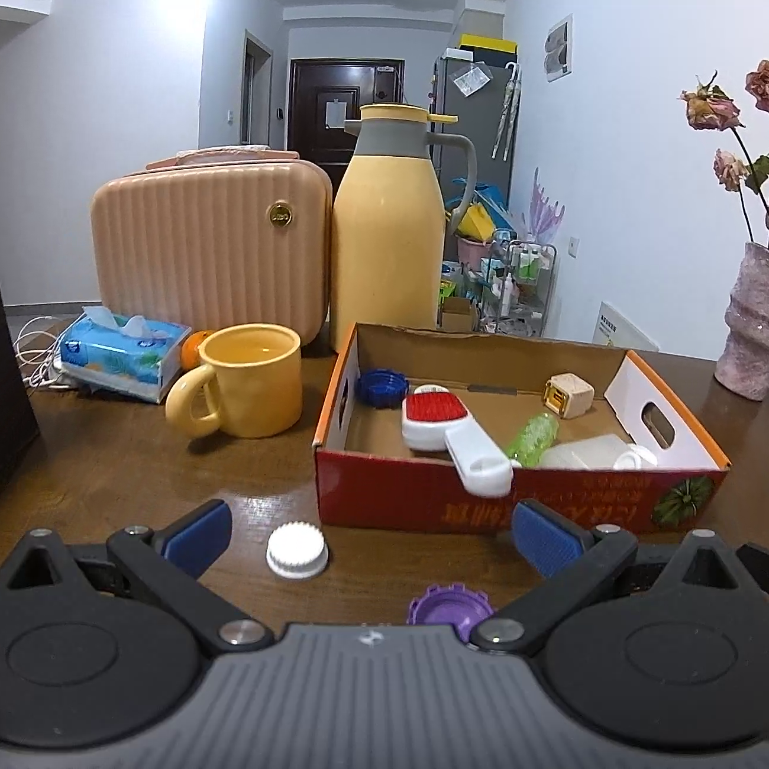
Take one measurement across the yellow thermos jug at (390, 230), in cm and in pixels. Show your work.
Real size ≈ 13.3 cm
Edge pixels: (332, 222), (444, 238)
Apparent size = sqrt((444 - 332)^2 + (238 - 222)^2) = 113 px
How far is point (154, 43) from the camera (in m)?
1.827
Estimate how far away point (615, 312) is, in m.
1.373
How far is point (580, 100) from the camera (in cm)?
151.2
